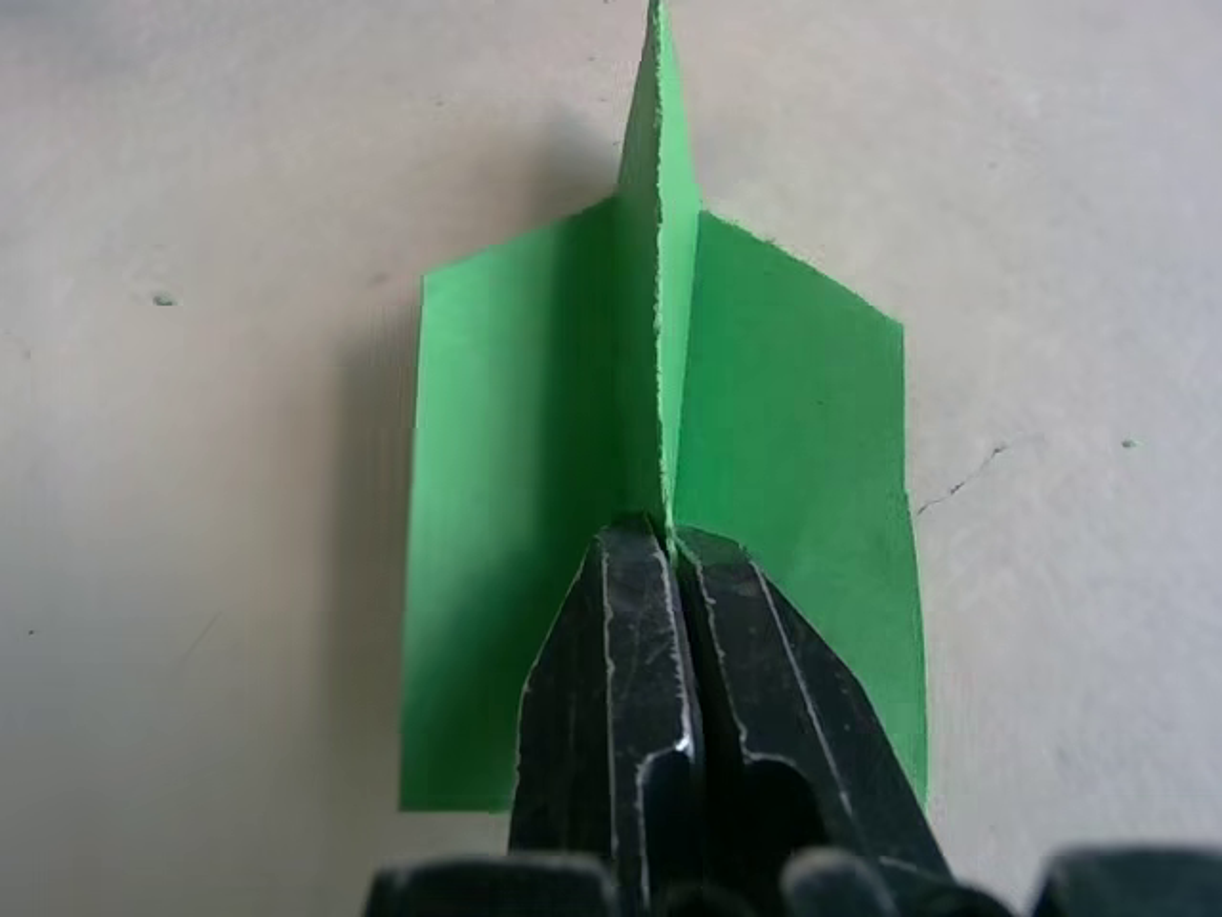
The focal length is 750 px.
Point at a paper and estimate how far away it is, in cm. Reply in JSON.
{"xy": [757, 409], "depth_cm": 11.9}
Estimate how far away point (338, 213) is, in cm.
15.5
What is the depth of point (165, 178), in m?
0.16
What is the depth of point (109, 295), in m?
0.14
